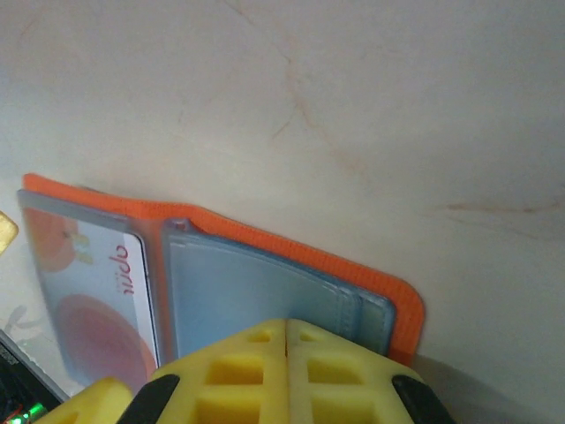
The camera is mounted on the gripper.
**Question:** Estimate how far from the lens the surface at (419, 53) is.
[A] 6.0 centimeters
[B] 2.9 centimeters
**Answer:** [A] 6.0 centimeters

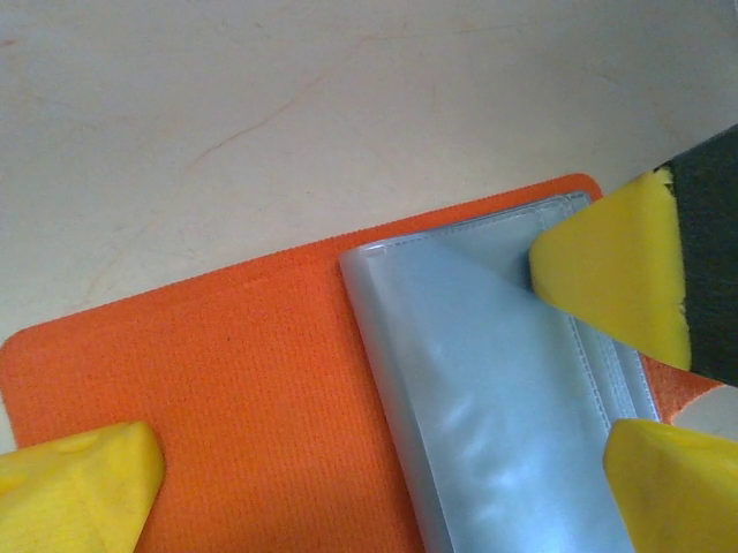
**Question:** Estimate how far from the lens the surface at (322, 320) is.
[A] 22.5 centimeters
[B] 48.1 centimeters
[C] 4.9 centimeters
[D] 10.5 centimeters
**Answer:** [D] 10.5 centimeters

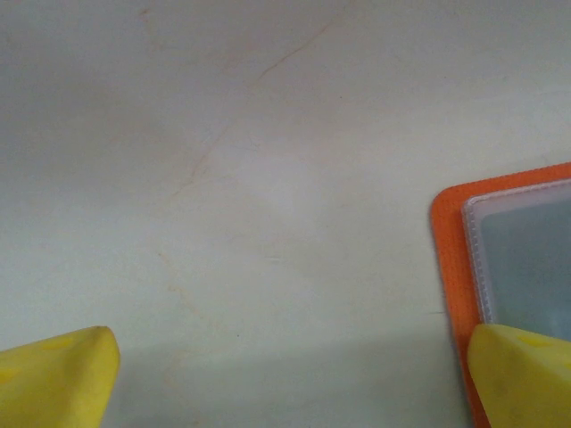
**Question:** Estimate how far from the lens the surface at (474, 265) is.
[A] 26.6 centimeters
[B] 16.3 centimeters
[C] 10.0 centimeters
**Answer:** [C] 10.0 centimeters

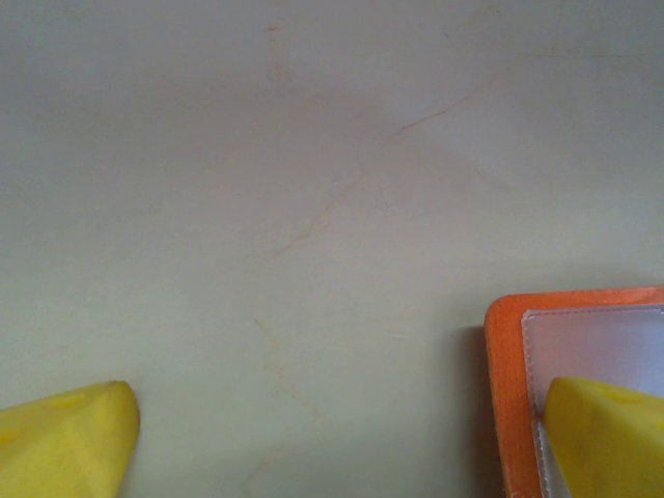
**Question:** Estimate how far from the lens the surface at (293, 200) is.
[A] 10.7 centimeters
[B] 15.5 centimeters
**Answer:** [A] 10.7 centimeters

